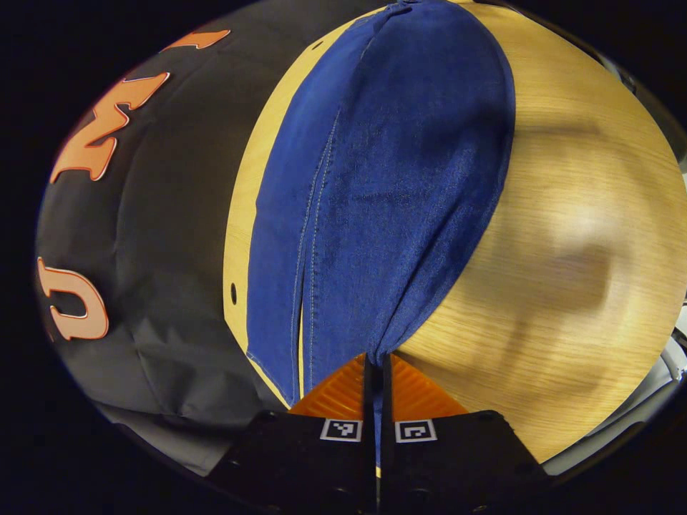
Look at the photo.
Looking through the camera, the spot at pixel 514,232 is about 93 mm away.
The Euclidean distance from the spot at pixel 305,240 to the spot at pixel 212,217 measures 453 mm.
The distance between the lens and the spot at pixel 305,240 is 227 mm.
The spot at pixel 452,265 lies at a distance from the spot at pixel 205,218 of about 602 mm.
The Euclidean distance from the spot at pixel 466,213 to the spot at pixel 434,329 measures 83 mm.
